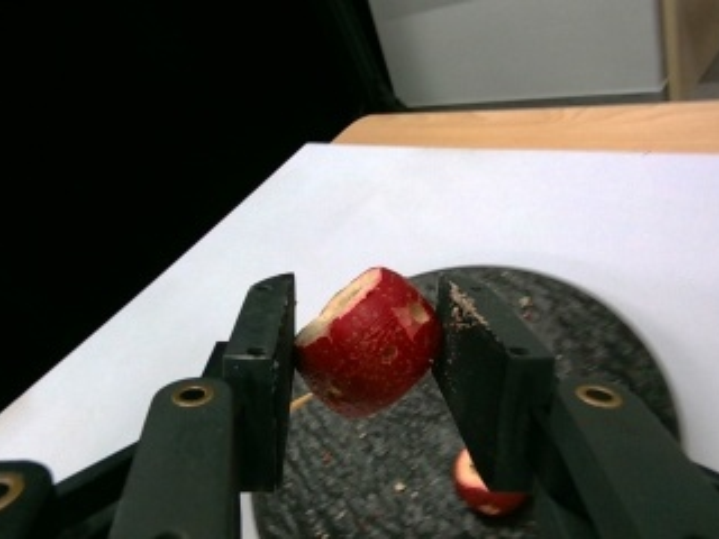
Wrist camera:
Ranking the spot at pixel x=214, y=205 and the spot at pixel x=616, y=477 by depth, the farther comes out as the spot at pixel x=214, y=205.
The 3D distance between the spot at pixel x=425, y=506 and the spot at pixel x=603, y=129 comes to 33.9 cm.
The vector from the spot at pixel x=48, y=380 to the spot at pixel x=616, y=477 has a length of 56.4 cm.
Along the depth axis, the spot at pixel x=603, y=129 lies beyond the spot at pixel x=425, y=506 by 18.8 cm.
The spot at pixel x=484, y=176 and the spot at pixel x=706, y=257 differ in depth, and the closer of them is the spot at pixel x=706, y=257.
